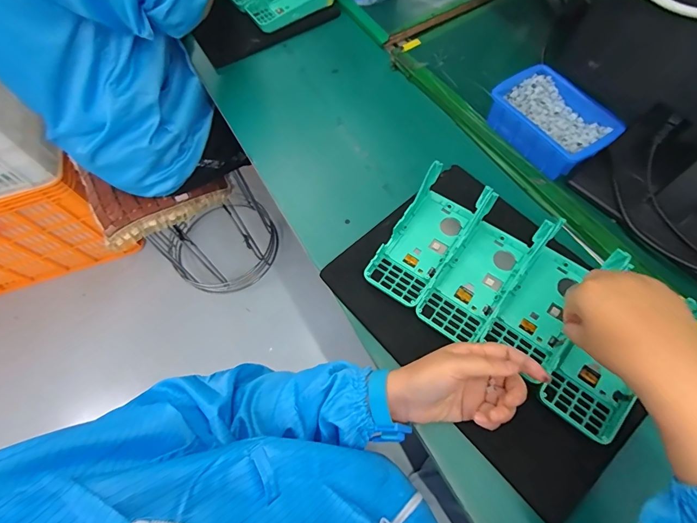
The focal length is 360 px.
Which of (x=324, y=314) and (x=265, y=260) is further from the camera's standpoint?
(x=324, y=314)

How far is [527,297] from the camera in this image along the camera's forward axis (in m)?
0.415

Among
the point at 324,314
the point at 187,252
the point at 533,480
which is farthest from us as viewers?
the point at 324,314

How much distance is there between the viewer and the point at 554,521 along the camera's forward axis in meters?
0.334

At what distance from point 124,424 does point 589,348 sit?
1.185 feet

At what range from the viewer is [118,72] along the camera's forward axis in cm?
55.3

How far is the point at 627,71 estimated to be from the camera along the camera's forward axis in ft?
1.332

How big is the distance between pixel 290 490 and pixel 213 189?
27.40 inches

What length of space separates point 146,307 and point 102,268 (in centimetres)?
20.2

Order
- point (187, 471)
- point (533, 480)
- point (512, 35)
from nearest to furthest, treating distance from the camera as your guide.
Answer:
point (187, 471) → point (533, 480) → point (512, 35)

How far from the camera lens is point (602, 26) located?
414 millimetres

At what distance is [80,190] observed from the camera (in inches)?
40.42

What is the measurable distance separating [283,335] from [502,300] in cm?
114.9

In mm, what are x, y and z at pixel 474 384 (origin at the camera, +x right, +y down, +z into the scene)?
(125, 122, 362)

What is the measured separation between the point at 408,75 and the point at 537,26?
0.228 m

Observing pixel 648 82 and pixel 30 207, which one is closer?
pixel 648 82

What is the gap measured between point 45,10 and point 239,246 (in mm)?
1079

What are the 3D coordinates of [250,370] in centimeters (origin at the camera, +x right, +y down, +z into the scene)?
(-11.8, 13.2, 44.3)

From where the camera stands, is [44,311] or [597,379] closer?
[597,379]

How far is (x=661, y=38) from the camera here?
1.204 ft

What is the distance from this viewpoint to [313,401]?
1.196ft

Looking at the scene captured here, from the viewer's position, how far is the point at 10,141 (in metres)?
0.864

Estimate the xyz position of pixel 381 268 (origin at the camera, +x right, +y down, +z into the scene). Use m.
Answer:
(0.041, 0.008, 0.448)
